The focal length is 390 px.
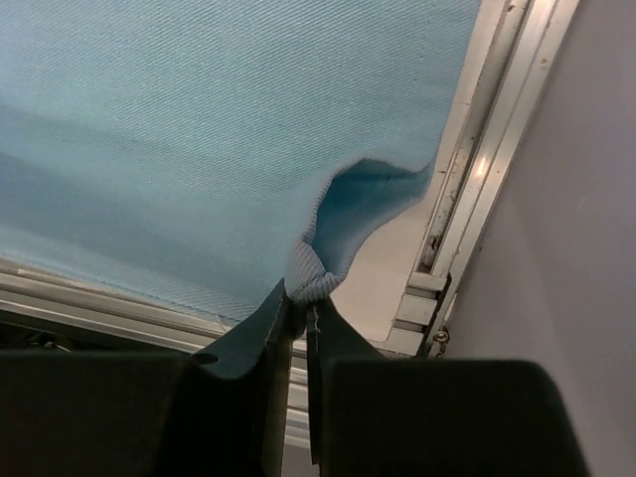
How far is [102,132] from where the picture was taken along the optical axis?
186 mm

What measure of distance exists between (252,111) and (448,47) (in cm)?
8.5

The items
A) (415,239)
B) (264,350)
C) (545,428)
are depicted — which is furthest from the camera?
(415,239)

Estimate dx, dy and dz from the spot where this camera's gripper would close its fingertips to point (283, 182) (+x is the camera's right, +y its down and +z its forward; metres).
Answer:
(-0.010, -0.046, 0.035)

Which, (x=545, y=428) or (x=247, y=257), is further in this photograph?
(x=247, y=257)

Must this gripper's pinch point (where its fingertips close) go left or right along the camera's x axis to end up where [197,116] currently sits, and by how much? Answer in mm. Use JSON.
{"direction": "left", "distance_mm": 49}

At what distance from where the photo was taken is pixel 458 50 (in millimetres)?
149

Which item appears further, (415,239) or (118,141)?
(415,239)

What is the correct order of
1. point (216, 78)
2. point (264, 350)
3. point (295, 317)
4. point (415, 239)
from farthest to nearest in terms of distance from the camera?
point (415, 239)
point (216, 78)
point (295, 317)
point (264, 350)

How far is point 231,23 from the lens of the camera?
160 mm

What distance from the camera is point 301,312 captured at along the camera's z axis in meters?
0.117

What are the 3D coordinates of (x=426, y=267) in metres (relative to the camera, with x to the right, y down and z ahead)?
(0.071, 0.015, 0.254)

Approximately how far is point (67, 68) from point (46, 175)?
0.171 feet

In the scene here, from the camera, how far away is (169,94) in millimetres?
174

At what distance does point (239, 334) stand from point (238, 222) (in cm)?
11.2

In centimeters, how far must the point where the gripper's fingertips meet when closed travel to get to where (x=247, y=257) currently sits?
5.3

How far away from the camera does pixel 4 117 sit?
188 millimetres

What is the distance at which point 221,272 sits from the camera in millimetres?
191

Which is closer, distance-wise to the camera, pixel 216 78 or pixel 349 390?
pixel 349 390

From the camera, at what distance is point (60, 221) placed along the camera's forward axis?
7.24 inches

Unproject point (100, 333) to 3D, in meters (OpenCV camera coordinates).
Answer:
(-0.165, 0.068, 0.293)

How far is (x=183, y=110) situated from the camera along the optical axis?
0.579 ft

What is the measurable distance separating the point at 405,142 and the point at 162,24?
11.6 centimetres

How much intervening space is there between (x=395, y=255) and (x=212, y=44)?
0.468ft

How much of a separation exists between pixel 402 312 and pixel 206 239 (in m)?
0.145

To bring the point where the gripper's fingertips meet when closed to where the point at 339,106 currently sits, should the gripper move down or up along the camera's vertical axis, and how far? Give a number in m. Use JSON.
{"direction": "up", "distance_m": 0.075}

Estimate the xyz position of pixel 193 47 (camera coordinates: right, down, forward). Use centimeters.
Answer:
(-5.3, -8.4, 16.5)
